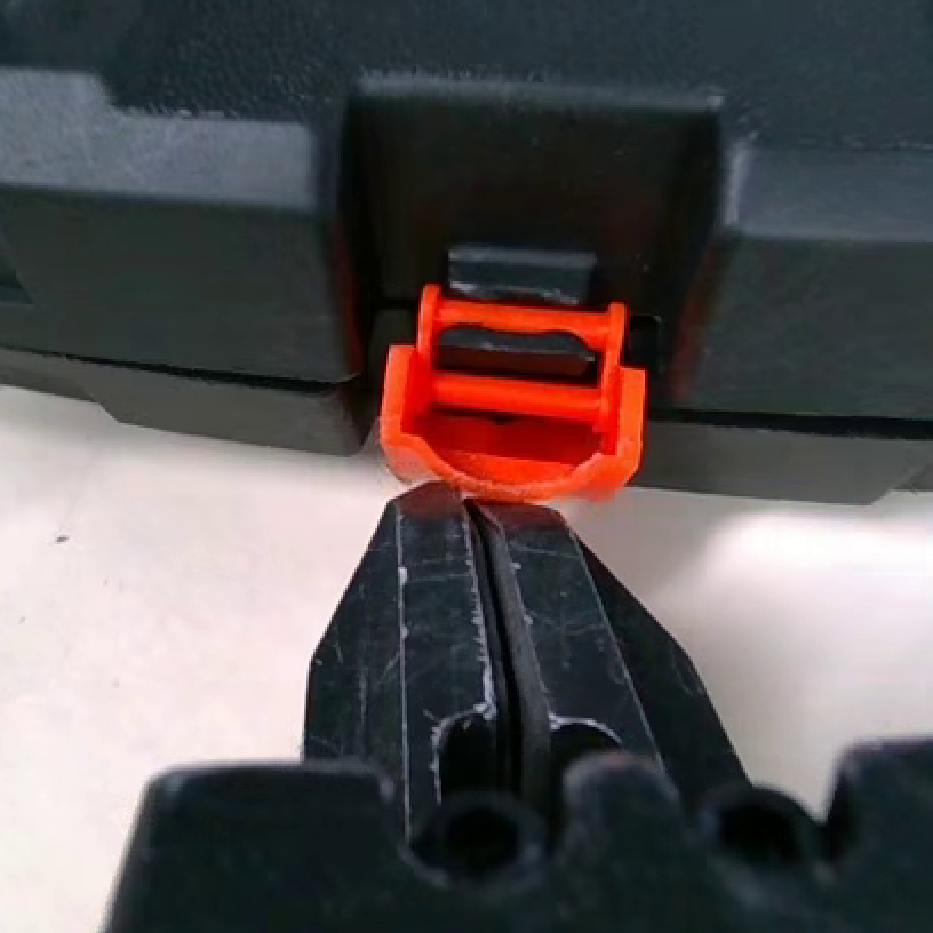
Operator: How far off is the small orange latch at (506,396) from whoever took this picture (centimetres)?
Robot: 10.3 centimetres
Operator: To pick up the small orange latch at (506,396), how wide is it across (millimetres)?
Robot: 30 millimetres
